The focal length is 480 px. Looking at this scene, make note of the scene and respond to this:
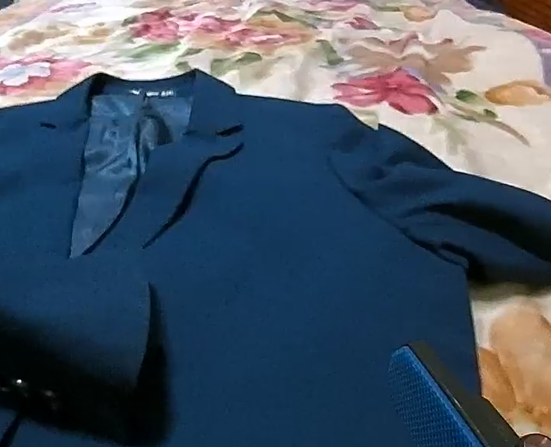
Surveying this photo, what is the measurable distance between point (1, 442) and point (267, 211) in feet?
0.746

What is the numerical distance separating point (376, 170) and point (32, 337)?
27.8 cm

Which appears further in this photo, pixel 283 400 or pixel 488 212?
pixel 488 212

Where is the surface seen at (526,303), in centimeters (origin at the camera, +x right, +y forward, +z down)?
(17.5, 29.7, 5.4)

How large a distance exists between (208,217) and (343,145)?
5.71 inches

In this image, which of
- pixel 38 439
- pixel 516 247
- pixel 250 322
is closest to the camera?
pixel 38 439

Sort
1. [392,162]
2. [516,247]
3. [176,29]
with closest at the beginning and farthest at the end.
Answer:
1. [516,247]
2. [392,162]
3. [176,29]

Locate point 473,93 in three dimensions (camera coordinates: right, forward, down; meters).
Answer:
(0.267, 0.586, -0.166)

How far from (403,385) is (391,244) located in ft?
0.672

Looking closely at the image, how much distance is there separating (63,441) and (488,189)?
1.005 feet

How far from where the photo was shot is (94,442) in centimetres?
18.7

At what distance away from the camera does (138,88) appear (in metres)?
0.511

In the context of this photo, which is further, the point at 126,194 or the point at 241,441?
the point at 126,194

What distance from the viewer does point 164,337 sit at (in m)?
0.237

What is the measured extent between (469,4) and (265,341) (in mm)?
1148

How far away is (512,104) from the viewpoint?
548mm

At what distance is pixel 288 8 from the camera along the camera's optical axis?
0.947m

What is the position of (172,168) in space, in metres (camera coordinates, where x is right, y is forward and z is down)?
(-0.086, 0.395, -0.046)

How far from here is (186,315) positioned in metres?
0.251

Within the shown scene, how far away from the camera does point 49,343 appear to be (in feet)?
0.608

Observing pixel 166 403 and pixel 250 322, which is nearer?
pixel 166 403

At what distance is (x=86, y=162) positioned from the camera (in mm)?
392

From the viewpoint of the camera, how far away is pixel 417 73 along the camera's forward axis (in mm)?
629
